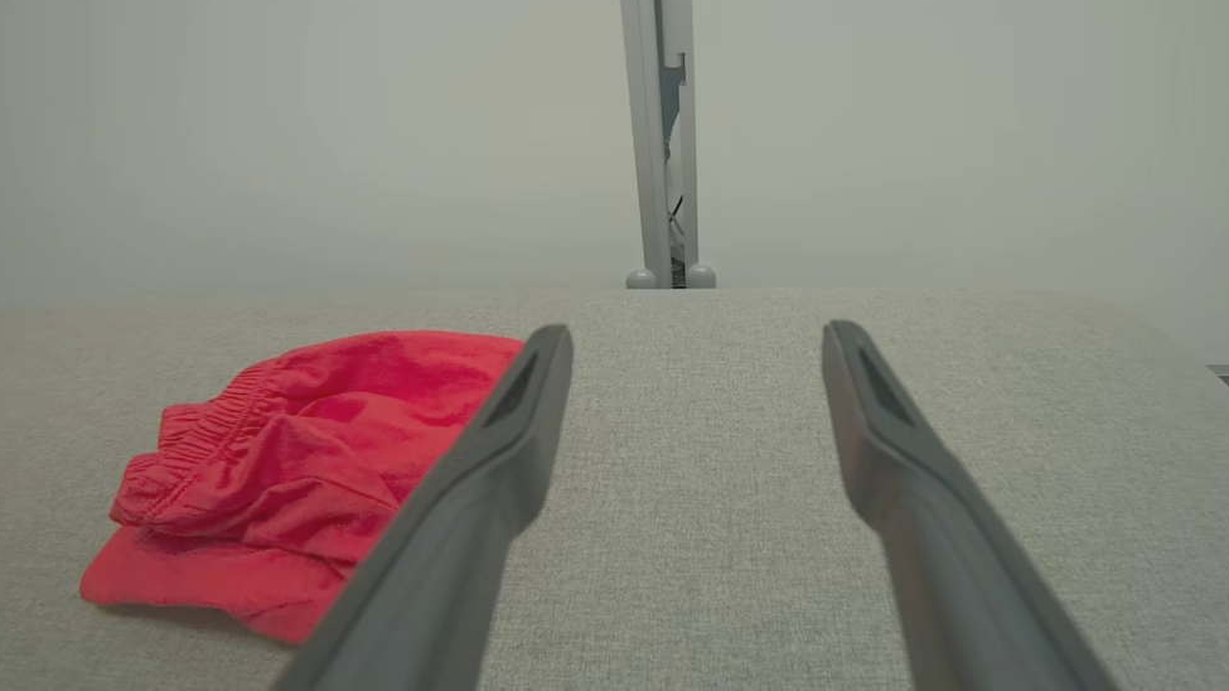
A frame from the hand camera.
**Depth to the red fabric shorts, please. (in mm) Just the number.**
254

